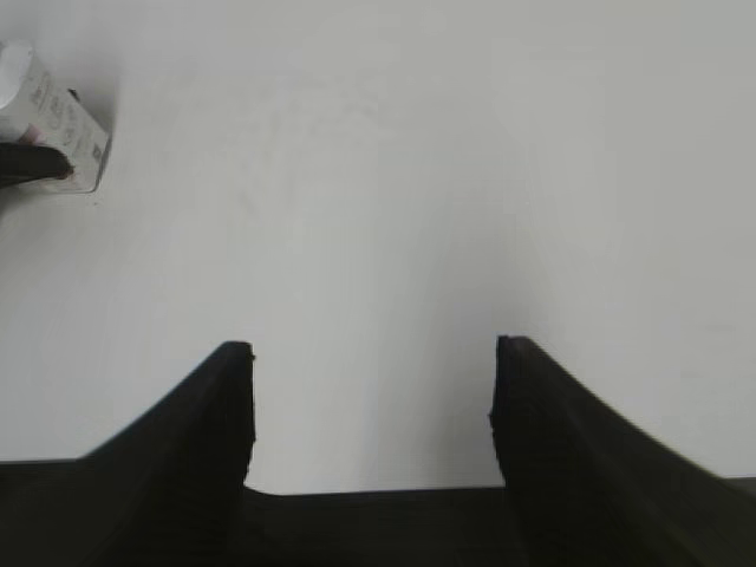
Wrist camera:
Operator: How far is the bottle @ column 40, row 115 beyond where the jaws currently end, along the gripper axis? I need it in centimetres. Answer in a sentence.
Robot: For the fingertips to be even with the bottle @ column 40, row 115, the arm must advance 27.8 centimetres.
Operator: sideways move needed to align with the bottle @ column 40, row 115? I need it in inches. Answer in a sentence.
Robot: The left-right offset of the bottle @ column 40, row 115 with respect to the end effector is 8.0 inches left.
